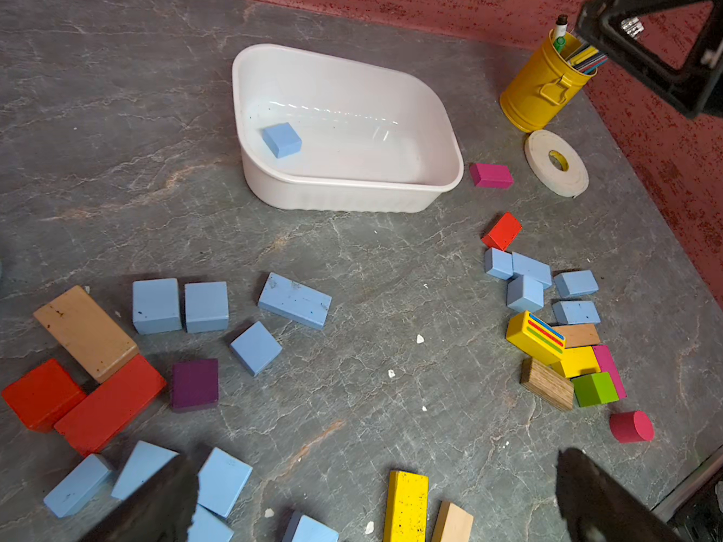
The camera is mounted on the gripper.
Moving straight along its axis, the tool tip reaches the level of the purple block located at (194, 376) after 13.6 centimetres.
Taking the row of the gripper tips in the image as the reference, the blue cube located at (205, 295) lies above it.
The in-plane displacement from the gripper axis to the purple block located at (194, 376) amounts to 13.0 centimetres to the left and 9.8 centimetres down.
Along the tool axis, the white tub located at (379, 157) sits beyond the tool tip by 40.4 centimetres.
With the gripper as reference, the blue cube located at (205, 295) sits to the left.
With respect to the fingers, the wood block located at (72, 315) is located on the left.
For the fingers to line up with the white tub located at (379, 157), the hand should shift 0.3 centimetres to the right.
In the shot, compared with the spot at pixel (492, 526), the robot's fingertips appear higher.
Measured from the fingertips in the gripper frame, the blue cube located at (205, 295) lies 13.4 centimetres to the left, 6.3 centimetres down and 18.2 centimetres forward.
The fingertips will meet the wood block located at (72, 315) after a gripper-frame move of 20.6 centimetres to the left, 5.4 centimetres down and 14.3 centimetres forward.
